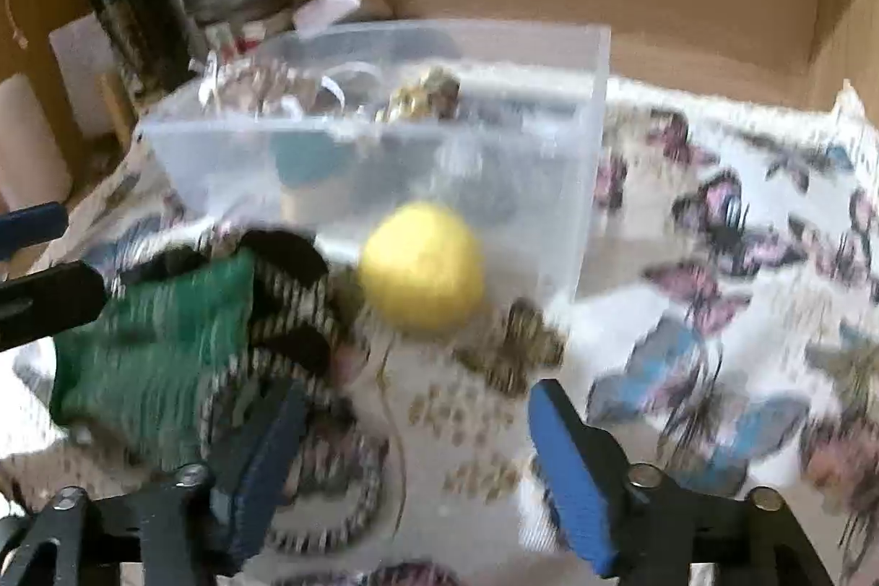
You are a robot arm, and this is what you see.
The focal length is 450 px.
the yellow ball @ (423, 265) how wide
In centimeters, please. 4.7 cm.
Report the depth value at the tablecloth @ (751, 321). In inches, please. 6.1 in.
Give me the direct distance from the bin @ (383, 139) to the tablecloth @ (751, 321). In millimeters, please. 176 mm.
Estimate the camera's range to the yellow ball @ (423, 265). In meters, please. 0.160 m.
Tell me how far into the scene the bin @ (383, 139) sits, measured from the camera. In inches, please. 6.5 in.
